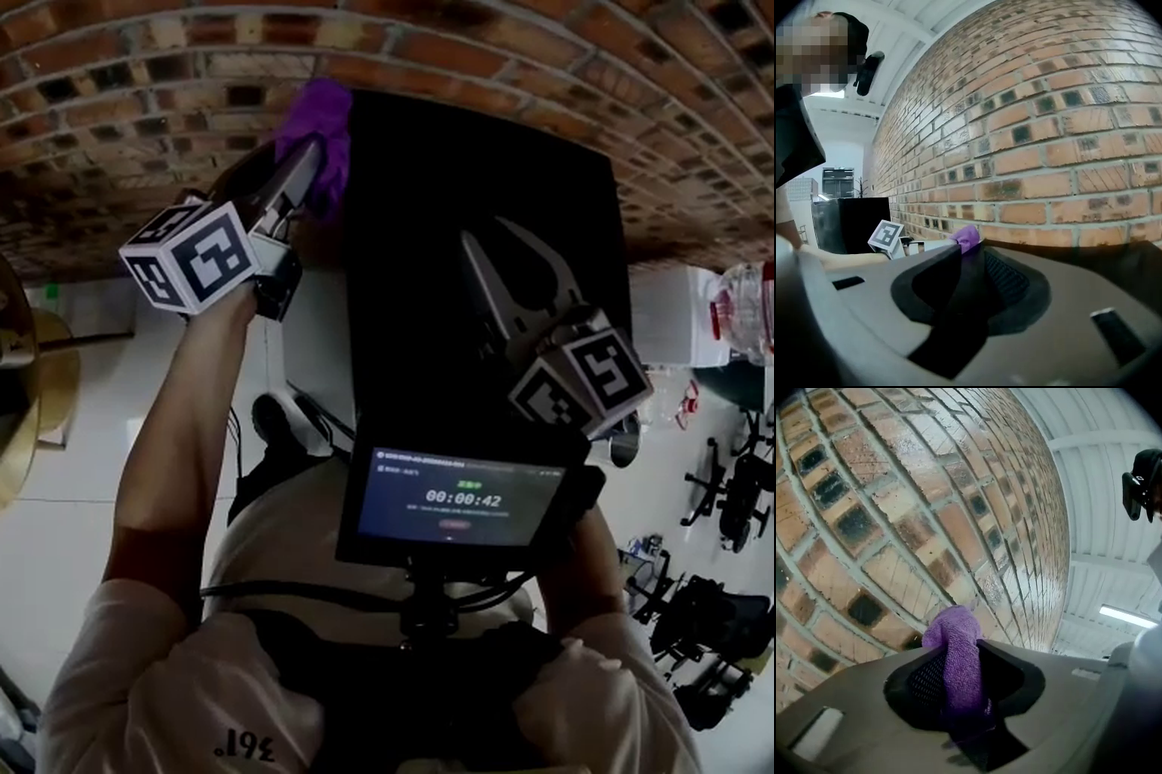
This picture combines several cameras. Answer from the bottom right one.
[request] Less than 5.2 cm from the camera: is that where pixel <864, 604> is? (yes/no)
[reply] No
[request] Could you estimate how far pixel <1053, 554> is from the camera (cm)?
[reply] Approximately 56 cm
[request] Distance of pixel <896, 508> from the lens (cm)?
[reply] Approximately 11 cm
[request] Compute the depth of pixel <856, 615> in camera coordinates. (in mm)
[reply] Approximately 101 mm
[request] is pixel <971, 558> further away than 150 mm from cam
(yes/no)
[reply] Yes
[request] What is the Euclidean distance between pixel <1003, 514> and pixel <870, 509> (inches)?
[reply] Approximately 10 in
